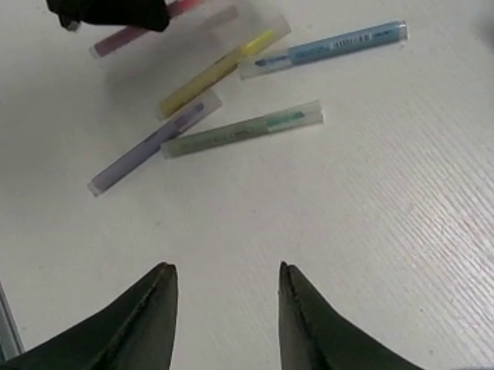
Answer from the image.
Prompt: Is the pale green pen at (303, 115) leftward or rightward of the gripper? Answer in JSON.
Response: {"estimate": "right"}

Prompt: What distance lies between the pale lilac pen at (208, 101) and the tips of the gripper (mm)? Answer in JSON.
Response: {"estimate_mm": 272}

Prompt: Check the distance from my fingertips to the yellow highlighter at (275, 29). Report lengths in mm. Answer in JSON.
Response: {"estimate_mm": 296}

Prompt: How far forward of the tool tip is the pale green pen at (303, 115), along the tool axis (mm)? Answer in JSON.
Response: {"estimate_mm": 204}

